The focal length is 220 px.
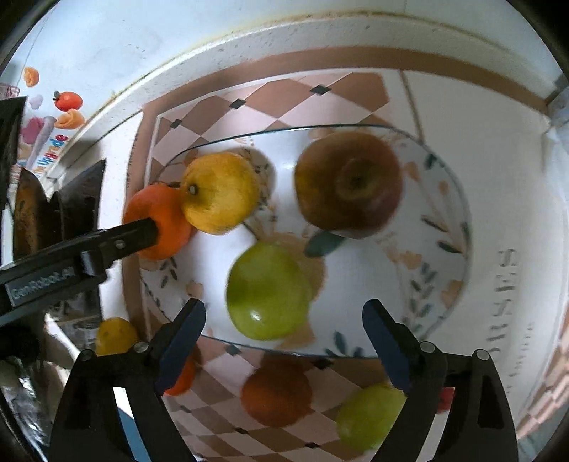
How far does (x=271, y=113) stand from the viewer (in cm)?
17.7

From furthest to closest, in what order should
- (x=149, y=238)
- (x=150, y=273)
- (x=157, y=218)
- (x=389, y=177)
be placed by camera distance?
(x=150, y=273), (x=157, y=218), (x=149, y=238), (x=389, y=177)

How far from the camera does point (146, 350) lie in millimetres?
66

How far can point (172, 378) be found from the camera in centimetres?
6.7

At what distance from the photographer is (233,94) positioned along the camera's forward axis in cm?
18.9

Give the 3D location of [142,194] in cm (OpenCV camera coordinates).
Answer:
(-11.3, -3.8, 14.7)

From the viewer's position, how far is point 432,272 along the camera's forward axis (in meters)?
0.13

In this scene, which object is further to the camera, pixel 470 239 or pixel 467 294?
pixel 467 294

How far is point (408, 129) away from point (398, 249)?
102mm

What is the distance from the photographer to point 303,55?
168 mm

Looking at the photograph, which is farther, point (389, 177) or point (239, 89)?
point (239, 89)

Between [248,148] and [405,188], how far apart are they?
0.12 metres

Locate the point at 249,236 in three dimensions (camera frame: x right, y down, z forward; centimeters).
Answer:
(-2.7, -0.4, 17.3)

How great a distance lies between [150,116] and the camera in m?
0.23

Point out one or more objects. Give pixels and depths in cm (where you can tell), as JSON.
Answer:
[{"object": "green apple", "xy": [266, 291], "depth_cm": 11.6}, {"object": "brownish apple", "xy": [348, 184], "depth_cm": 9.9}, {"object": "glass plate", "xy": [458, 198]}]

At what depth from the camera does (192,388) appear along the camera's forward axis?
200 mm

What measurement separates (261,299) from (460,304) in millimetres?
158

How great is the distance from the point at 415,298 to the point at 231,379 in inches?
7.24
